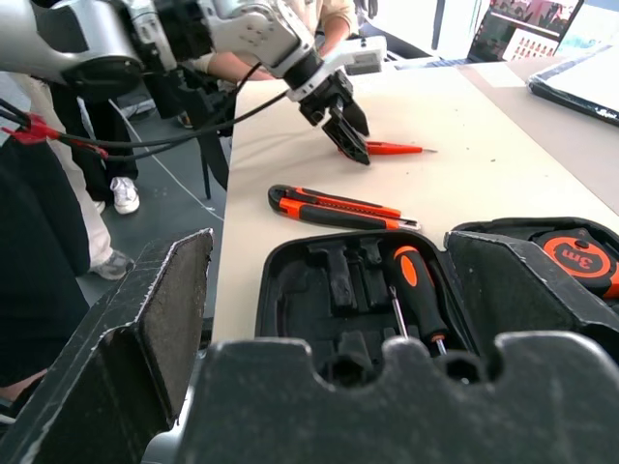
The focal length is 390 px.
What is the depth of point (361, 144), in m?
0.450
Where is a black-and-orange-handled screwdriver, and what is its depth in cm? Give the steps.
Position in the image: (413, 282)
Edge pixels: (404, 306), (436, 296)
Apparent size = √((436 − 404)² + (306 − 296)²) = 34 px
Actual size ≈ 2.4 cm
Depth = focal length × actual size / apparent size = 390 × 2.4 / 34 = 27.5 cm
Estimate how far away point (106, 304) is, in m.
0.062
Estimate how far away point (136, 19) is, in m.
0.311
